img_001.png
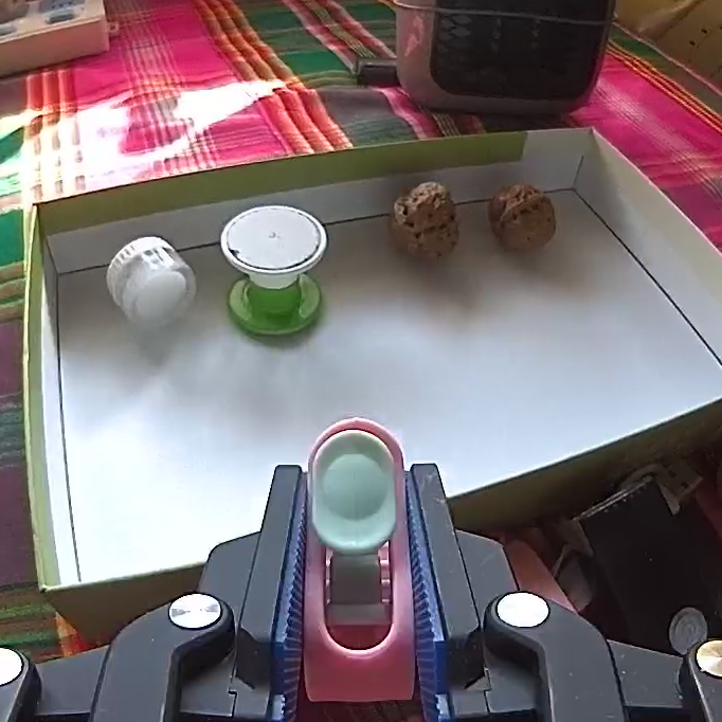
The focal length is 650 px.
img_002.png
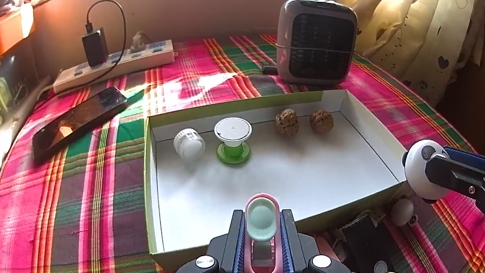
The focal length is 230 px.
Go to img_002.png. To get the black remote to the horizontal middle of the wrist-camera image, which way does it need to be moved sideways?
Left
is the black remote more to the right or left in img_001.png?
Right
